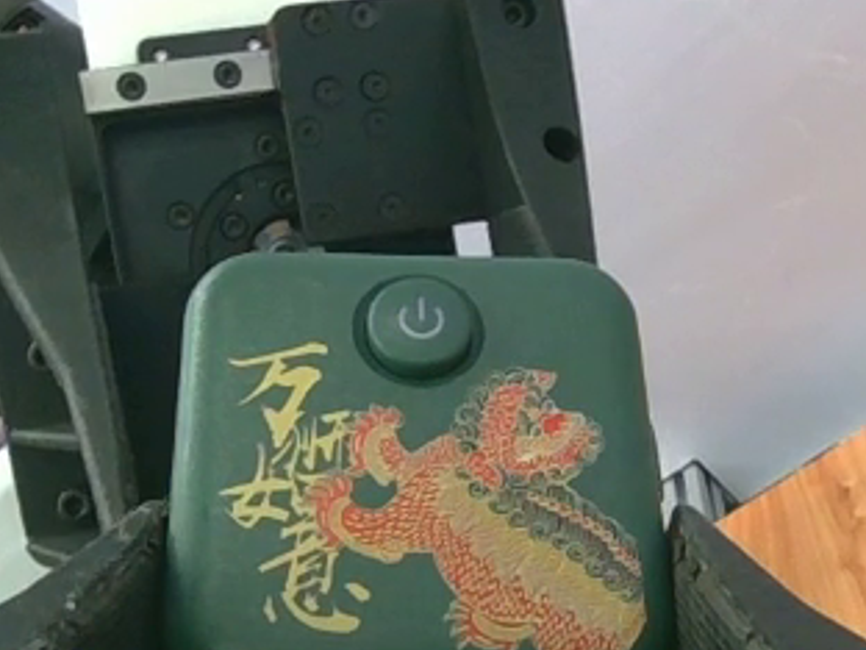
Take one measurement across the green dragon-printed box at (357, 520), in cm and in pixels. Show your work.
Physical span ≈ 5.4 cm
Edge pixels: (170, 520), (659, 520)
Apparent span = 659 − 170 = 489 px
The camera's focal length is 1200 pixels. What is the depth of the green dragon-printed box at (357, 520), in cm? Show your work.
Depth = focal length × physical span / apparent span = 1200 × 5.4 / 489 = 13.3 cm
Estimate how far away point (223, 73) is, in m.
0.25
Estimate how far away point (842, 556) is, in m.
0.65
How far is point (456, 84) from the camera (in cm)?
25.1
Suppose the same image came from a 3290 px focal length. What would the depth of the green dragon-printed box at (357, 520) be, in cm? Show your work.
Depth = focal length × physical span / apparent span = 3290 × 5.4 / 489 = 36.3 cm
